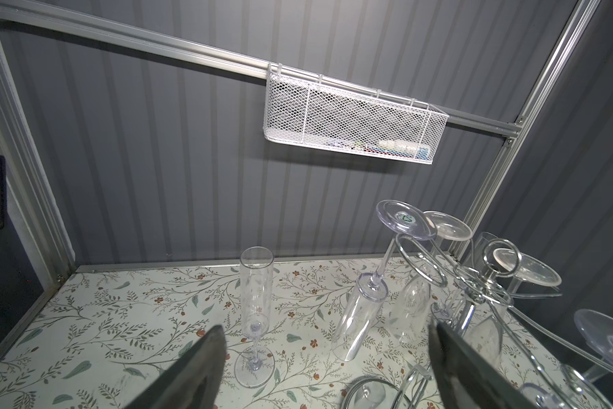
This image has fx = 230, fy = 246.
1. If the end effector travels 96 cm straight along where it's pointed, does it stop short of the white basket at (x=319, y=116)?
nope
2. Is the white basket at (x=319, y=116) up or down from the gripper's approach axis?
up
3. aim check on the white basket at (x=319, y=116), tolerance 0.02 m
nope
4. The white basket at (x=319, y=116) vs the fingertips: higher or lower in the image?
higher
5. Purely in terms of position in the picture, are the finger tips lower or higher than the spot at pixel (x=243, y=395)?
higher
